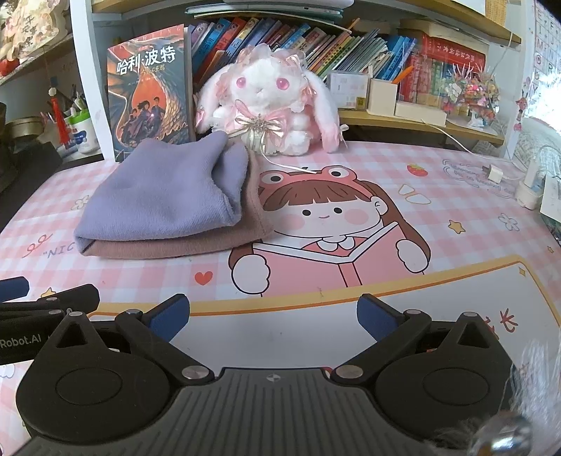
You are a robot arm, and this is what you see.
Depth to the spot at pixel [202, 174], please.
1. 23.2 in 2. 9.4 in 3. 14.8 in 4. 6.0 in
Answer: 2
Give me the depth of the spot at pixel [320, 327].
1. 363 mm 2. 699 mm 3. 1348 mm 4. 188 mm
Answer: 4
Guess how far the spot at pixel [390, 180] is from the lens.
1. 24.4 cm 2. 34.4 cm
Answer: 2
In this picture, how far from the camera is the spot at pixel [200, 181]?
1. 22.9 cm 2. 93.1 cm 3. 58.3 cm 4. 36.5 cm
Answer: 1
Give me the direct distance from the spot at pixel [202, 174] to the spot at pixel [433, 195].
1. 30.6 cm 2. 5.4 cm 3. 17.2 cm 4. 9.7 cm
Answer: 1
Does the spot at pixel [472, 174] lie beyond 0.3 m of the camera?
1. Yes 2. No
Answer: 1
